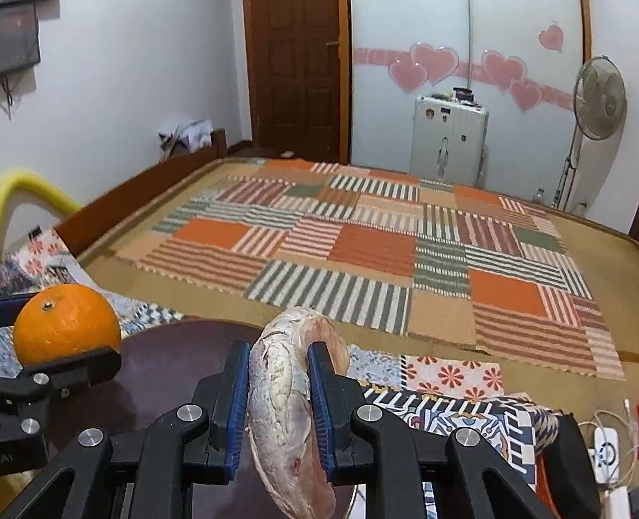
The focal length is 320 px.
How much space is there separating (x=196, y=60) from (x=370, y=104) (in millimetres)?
1214

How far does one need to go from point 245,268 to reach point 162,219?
1.196 ft

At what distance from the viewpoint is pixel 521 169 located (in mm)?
1662

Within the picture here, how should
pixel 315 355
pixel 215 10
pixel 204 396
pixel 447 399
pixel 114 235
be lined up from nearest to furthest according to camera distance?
1. pixel 204 396
2. pixel 315 355
3. pixel 447 399
4. pixel 114 235
5. pixel 215 10

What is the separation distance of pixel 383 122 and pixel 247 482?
1.967 meters

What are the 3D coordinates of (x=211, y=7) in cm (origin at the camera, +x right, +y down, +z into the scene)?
(-71.5, -190.9, 177.5)

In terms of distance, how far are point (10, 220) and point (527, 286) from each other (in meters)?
1.673

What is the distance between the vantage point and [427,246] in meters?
0.729

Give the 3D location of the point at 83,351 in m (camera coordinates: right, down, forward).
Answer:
(-0.109, 0.042, 0.117)

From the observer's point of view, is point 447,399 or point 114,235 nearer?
point 447,399

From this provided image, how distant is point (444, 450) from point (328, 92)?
8.598 feet

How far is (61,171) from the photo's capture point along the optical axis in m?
1.038

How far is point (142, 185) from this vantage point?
84.8 centimetres

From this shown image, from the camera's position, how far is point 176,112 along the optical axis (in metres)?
1.766

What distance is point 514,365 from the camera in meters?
0.441

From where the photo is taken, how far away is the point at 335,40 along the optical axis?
6.751ft

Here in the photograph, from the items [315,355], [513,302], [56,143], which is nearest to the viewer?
[315,355]

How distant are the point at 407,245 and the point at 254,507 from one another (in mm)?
663

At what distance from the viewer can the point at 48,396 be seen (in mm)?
83

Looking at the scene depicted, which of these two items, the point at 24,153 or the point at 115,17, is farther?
the point at 115,17

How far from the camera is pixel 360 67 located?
1.665m

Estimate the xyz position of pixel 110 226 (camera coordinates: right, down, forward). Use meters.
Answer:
(-0.560, -0.096, 0.741)

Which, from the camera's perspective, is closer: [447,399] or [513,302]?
[447,399]
